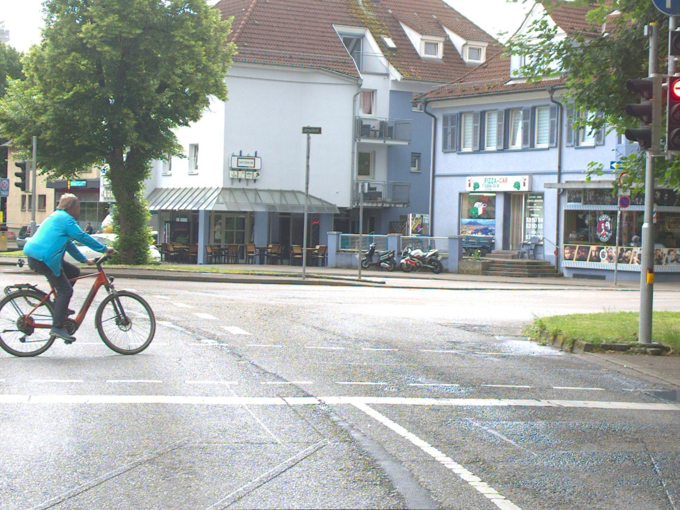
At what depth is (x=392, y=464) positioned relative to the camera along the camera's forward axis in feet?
30.7

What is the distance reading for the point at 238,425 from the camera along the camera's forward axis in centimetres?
1085

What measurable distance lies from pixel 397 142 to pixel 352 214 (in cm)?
752

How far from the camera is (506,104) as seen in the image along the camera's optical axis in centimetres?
5922

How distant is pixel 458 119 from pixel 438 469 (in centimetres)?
5350

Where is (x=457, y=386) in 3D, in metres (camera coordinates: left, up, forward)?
(-1.13, -1.26, 14.07)

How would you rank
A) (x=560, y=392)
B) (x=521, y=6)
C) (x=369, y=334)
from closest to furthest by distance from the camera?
(x=560, y=392)
(x=369, y=334)
(x=521, y=6)

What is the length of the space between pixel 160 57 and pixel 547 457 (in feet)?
111

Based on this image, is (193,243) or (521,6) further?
(193,243)

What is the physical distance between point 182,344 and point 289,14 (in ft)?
168

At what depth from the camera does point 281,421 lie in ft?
36.7

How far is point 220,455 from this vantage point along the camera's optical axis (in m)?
9.49

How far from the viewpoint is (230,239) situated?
7100 cm

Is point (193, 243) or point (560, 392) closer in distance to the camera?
point (560, 392)

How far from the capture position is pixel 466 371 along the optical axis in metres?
15.6

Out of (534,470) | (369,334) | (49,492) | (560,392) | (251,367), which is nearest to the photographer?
(49,492)

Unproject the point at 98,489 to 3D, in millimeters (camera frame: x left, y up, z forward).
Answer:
(1373, -1323, 8277)

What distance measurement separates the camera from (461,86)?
205ft

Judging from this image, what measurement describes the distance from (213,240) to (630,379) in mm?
50625

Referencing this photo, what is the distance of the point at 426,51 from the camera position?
70.0 m

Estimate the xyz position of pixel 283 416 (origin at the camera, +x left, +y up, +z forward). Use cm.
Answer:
(45, -127, 1155)

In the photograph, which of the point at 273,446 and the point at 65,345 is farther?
the point at 65,345

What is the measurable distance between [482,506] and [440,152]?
61.8m
